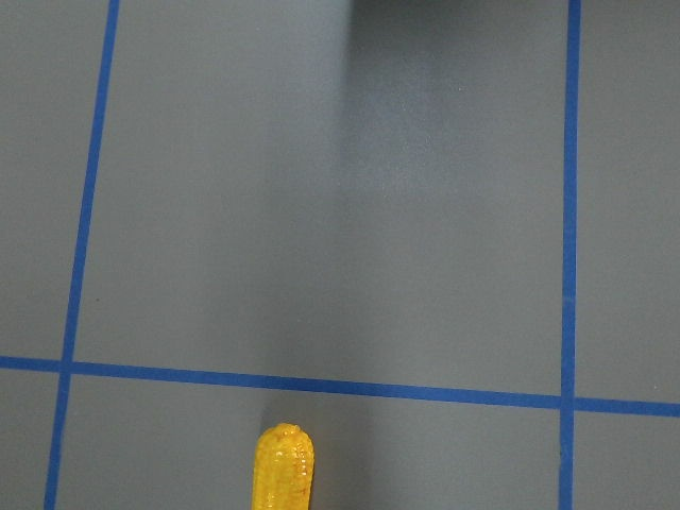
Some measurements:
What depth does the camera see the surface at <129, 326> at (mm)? 406 mm.
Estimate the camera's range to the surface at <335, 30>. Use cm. 42 cm.
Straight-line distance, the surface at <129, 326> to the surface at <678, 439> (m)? 0.43 m.
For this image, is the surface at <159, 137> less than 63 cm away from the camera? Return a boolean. True
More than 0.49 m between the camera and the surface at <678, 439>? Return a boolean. False
